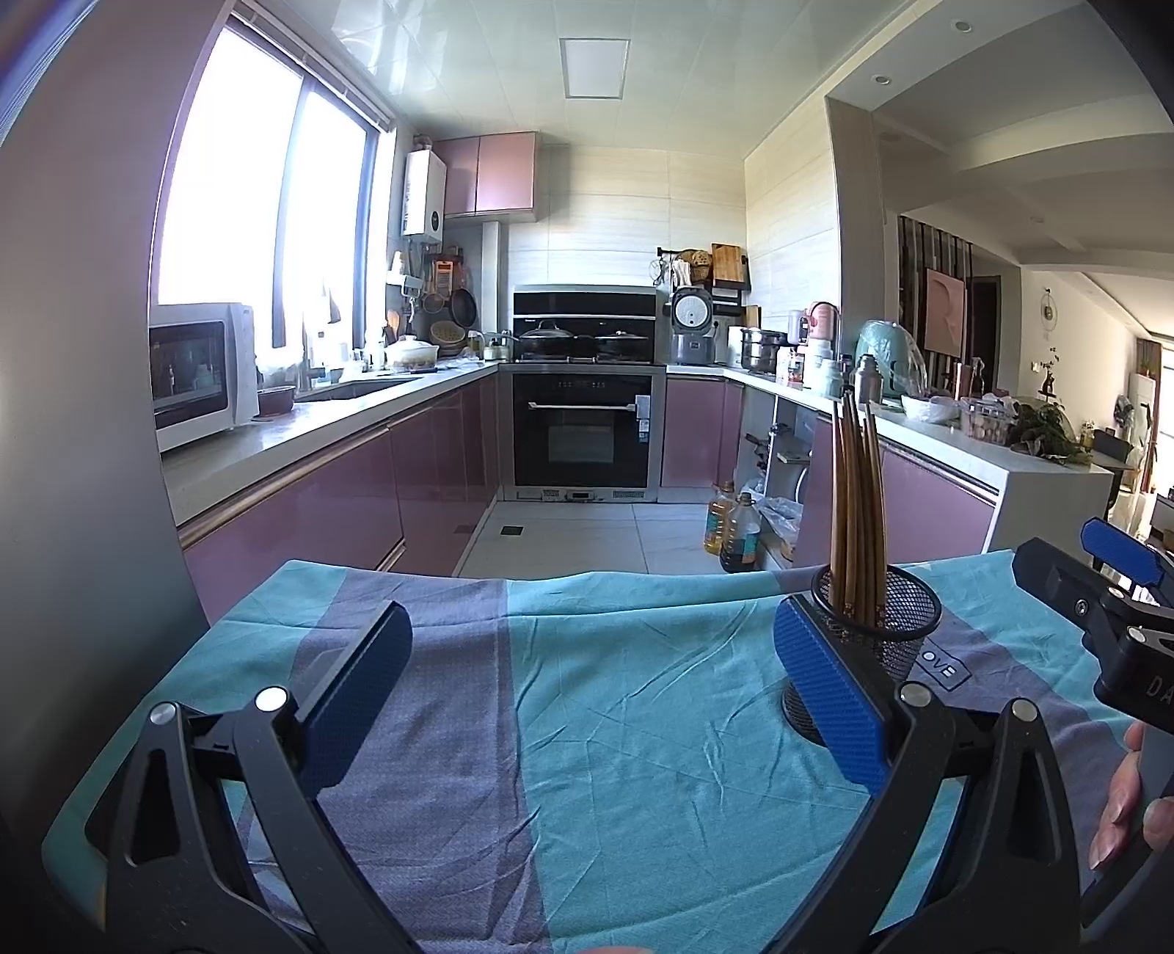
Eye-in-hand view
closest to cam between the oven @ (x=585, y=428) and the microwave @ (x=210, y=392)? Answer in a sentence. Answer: The microwave is the nearer one.
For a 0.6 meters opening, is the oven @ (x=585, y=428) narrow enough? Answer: No
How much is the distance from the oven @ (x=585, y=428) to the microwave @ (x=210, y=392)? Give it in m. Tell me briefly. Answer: 1.99 meters
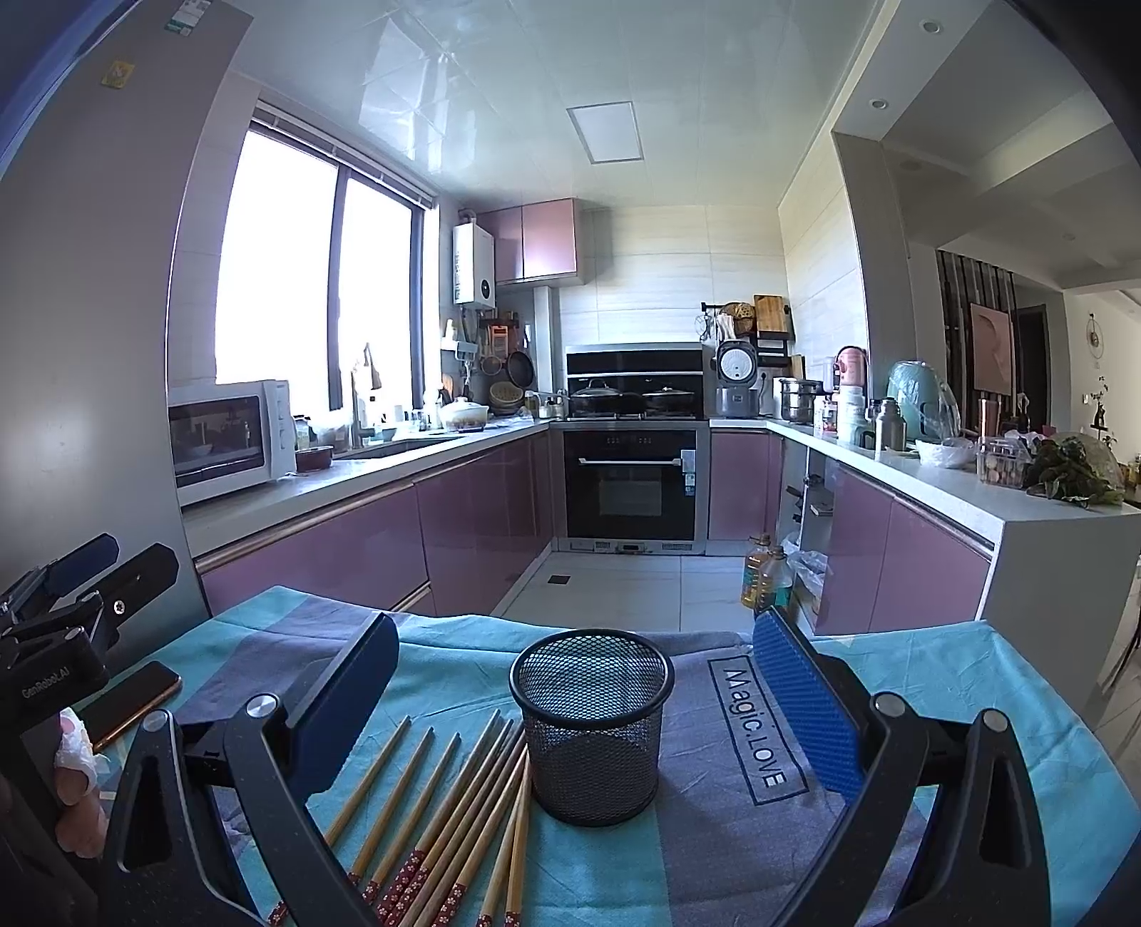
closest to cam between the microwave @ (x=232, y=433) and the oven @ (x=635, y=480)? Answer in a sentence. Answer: The microwave is the nearer one.
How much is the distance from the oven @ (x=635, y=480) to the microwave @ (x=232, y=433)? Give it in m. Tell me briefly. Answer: 2.05 meters
